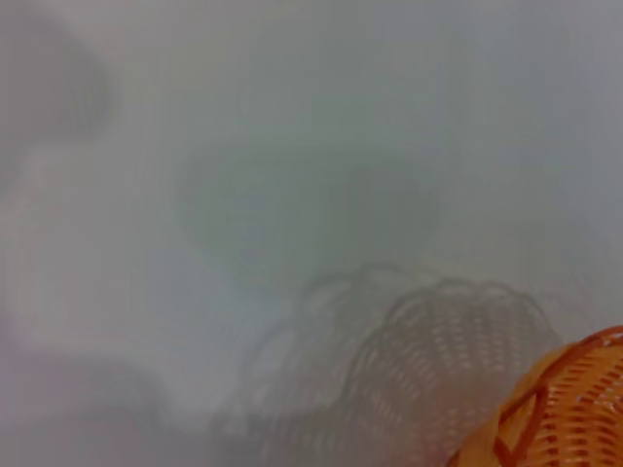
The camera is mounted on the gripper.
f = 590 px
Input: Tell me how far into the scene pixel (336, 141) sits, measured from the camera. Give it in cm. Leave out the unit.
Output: 21.7
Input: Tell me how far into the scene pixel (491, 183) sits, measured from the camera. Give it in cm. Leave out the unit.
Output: 28.4
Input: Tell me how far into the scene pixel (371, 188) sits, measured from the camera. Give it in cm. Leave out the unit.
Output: 22.7
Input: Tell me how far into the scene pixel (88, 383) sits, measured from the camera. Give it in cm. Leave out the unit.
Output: 14.8
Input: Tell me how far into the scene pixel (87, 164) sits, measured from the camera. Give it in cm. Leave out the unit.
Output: 15.4
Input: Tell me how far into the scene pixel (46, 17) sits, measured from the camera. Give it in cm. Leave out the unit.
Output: 15.1
